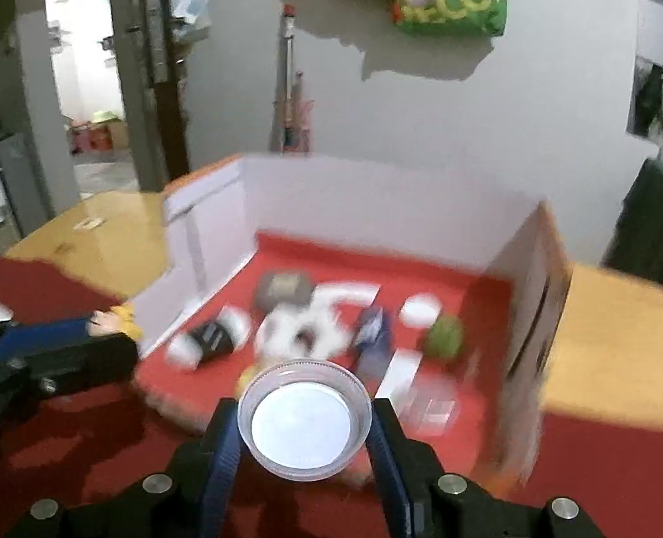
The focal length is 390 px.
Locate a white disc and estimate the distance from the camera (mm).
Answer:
[421, 308], 331 mm

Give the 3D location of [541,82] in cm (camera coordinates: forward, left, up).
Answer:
(97.8, -65.7, 60.1)

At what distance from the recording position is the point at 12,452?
20.0 cm

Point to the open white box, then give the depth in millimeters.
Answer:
(367, 204), 345 millimeters

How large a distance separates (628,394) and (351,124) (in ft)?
3.81

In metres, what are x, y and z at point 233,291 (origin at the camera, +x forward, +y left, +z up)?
(0.361, 0.094, -0.020)

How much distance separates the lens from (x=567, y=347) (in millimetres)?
308

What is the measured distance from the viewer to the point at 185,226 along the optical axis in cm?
31.2

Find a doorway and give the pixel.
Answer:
[84, 66]

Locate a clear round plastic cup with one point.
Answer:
[304,422]

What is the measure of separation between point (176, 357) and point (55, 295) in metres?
0.21

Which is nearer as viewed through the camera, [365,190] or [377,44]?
[365,190]

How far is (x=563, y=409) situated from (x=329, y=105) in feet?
3.88

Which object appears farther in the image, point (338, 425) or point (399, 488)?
point (338, 425)

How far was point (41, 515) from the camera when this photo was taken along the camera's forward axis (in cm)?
5.1

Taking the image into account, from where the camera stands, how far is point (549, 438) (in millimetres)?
229

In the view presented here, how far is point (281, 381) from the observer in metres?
0.12

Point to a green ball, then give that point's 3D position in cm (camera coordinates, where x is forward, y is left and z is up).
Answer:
(443,335), at (27.5, -8.3, -4.8)

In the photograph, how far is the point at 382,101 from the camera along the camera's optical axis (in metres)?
1.17

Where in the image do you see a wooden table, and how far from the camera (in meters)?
(631, 349), 0.298 meters

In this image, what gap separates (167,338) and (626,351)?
17.07 inches

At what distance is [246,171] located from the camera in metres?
0.37

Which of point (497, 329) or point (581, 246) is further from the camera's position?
point (581, 246)
